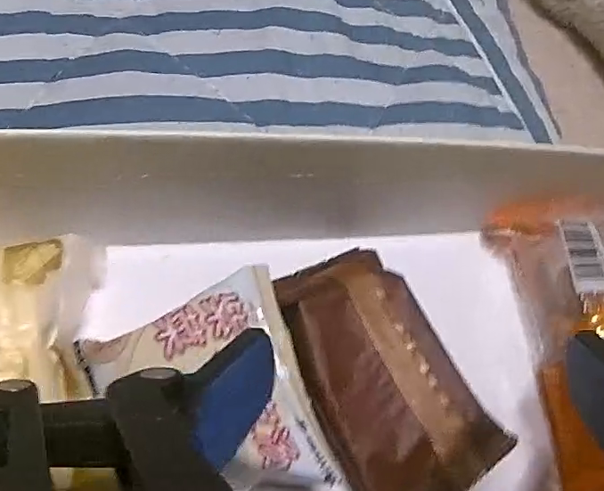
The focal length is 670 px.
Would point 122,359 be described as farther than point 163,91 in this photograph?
No

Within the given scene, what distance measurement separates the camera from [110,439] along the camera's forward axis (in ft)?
0.31

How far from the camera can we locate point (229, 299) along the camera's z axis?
0.585ft

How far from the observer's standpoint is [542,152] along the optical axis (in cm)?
22.1

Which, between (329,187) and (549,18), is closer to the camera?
(329,187)

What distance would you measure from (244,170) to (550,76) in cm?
24.6

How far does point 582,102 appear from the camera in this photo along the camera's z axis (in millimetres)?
357

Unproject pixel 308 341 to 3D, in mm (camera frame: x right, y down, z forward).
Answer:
(2, 28, 194)

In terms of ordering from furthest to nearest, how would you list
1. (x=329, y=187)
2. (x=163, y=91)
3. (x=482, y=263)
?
(x=482, y=263) > (x=163, y=91) > (x=329, y=187)

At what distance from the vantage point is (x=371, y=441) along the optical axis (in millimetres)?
187

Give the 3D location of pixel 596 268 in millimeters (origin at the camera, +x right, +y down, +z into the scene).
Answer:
(107, 10, 226)

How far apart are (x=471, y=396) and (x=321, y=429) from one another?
0.05m

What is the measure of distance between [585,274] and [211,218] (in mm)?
132

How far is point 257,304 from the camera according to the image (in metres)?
0.18

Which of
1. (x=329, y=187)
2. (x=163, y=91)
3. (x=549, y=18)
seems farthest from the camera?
(x=549, y=18)

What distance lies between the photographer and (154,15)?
0.803ft

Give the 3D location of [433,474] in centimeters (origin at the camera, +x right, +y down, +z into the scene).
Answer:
(3.7, 6.9, 18.9)

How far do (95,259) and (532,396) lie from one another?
15.6cm

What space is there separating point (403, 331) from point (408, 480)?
4.7cm

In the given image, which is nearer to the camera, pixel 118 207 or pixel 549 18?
pixel 118 207

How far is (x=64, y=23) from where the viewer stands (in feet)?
0.75

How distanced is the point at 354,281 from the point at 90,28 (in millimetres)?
135

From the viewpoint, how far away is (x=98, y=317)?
0.19 metres
